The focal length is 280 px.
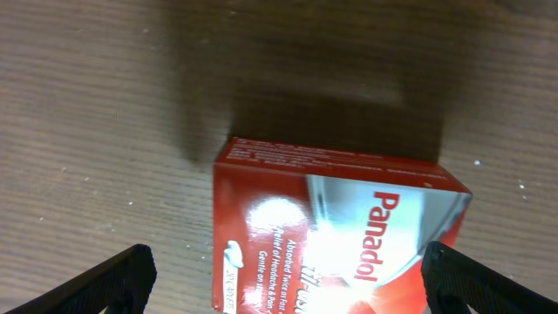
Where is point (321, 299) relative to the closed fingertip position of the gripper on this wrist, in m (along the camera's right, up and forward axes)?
(0.016, -0.020, 0.012)

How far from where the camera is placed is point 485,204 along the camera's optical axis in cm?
12.1

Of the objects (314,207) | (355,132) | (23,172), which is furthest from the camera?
(23,172)

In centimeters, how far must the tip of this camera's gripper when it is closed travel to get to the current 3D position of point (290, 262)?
1.0

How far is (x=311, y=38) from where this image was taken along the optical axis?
10.3 cm

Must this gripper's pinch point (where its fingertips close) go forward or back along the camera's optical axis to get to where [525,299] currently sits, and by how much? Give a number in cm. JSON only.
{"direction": "back", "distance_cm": 3.6}

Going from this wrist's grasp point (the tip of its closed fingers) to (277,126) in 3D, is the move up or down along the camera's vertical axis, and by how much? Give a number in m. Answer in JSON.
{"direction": "up", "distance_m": 0.047}

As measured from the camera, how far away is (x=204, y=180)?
129mm

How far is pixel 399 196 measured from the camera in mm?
91

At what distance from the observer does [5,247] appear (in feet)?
0.514

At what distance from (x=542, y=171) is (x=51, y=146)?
21.4 centimetres

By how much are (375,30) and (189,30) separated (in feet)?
0.224

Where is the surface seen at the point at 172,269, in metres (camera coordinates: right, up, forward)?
(-0.059, -0.060, 0.152)

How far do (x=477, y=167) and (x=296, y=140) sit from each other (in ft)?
0.247

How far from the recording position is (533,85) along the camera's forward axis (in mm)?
102

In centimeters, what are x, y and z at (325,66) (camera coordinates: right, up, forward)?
(1.7, 3.4, 10.6)

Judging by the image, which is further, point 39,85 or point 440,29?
point 39,85

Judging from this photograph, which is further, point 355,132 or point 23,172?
point 23,172

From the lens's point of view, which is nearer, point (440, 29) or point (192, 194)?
point (440, 29)

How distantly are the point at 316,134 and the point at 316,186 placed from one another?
3.1 cm

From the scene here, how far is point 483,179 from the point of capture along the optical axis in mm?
117

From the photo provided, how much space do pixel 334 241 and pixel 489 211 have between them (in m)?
0.076

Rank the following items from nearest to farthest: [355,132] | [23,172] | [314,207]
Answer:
[314,207] < [355,132] < [23,172]

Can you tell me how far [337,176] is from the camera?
0.091 m

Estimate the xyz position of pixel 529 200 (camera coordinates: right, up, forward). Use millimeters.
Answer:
(105, -18, 118)

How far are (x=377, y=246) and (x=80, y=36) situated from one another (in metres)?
0.137

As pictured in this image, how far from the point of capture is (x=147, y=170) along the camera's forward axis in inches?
5.12
